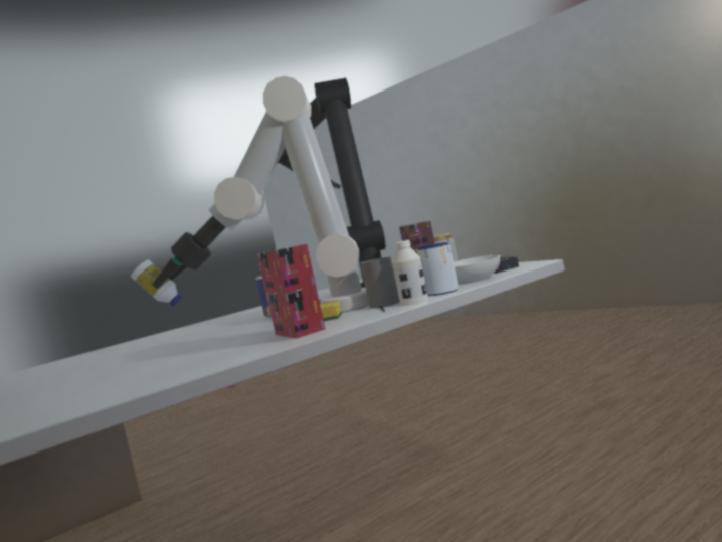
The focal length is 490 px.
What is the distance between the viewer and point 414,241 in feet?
3.903

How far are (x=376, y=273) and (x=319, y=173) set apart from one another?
0.269 m

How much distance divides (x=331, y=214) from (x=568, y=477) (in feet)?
4.799

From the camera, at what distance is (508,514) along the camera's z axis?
174.0 cm

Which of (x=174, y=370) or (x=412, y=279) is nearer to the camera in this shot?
(x=174, y=370)

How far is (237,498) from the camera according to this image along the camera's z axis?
2.253 meters

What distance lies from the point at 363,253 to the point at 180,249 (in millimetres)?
458

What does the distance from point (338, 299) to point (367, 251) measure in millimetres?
221

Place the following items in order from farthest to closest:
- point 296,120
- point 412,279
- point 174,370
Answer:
point 296,120
point 412,279
point 174,370

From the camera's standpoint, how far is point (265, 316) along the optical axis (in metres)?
1.316

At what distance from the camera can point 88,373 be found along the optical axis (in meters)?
1.021

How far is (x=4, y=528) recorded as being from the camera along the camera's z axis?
215.1cm

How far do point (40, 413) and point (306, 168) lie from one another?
692mm

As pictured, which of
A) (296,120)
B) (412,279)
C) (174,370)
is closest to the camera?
(174,370)

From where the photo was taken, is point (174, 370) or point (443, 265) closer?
point (174, 370)

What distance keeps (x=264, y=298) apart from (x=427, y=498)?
115.9 cm

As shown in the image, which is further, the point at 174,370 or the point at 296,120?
the point at 296,120

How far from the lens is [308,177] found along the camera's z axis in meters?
1.127

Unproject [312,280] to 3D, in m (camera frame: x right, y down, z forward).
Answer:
(-0.095, 0.017, 0.954)

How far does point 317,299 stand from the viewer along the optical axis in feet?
3.144

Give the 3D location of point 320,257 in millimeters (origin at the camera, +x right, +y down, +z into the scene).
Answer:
(-93, -31, 1126)

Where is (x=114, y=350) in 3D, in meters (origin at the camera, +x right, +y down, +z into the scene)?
(-0.650, 0.208, 1.291)

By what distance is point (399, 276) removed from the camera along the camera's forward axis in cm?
104.1
